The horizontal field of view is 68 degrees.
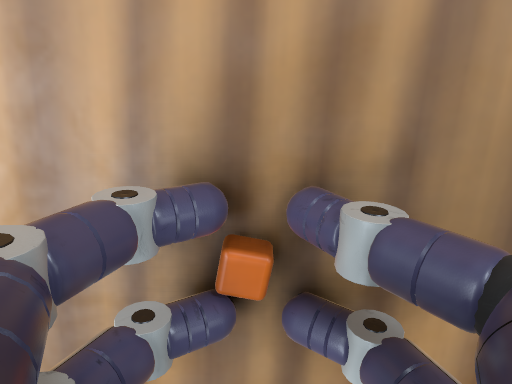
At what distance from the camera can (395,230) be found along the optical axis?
134 mm

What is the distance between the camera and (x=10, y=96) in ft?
0.592

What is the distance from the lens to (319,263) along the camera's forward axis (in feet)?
0.673

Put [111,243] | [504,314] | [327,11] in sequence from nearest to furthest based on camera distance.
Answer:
[504,314], [111,243], [327,11]

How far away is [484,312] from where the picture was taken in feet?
0.355

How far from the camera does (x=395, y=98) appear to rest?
0.179 m

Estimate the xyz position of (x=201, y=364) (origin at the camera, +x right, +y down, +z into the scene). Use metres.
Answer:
(-0.032, 0.103, 0.226)

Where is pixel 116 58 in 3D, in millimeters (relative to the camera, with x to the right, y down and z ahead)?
(-64, -61, 175)

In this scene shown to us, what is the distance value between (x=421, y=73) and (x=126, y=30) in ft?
0.446

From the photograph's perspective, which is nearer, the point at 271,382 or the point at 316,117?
the point at 316,117

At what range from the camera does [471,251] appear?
4.59 inches

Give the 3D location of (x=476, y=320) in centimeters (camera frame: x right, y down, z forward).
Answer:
(6.4, 3.8, 11.1)

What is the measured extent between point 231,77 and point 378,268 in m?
0.106

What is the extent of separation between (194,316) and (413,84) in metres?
0.150

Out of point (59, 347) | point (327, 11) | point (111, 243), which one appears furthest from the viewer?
point (59, 347)

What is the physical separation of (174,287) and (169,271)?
0.033 feet

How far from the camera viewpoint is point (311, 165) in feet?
0.620

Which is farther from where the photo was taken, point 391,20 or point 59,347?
point 59,347

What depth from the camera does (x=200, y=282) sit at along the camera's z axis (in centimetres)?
20.9

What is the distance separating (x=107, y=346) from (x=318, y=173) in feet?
0.399

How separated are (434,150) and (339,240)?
76 millimetres

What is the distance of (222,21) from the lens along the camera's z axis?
0.556 ft
